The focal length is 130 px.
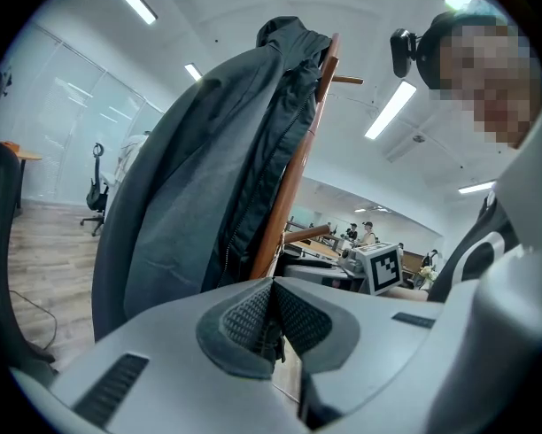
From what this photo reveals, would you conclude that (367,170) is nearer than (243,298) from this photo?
No

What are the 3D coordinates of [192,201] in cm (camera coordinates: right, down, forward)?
(-5.0, -1.0, 7.7)

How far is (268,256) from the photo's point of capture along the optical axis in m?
0.219

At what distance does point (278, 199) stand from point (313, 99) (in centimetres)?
19.1

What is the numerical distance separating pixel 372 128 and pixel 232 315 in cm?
259.8

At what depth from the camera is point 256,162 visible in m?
0.188

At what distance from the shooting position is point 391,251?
15.8 cm

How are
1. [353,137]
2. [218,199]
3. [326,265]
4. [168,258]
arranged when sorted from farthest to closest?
[353,137] → [326,265] → [218,199] → [168,258]

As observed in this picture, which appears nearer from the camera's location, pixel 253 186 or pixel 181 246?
pixel 181 246

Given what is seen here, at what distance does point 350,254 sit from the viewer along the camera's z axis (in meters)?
0.224

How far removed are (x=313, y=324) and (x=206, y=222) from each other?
0.092 m

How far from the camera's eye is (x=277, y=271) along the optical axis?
8.77 inches

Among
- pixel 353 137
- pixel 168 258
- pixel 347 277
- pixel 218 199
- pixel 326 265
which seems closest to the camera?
pixel 168 258

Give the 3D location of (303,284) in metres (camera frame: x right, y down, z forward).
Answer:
(0.024, 0.050, 0.092)

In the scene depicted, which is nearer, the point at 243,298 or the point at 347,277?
the point at 243,298

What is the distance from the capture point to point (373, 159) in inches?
106.19

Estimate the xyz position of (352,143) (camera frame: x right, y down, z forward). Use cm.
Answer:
(203.4, -179.8, 275.1)

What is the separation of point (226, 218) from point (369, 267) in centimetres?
21.9

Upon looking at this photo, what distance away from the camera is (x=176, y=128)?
8.2cm

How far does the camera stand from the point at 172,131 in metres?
0.078

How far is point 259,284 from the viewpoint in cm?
9.3

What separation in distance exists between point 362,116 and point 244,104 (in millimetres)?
3344

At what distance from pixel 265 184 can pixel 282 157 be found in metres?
0.048
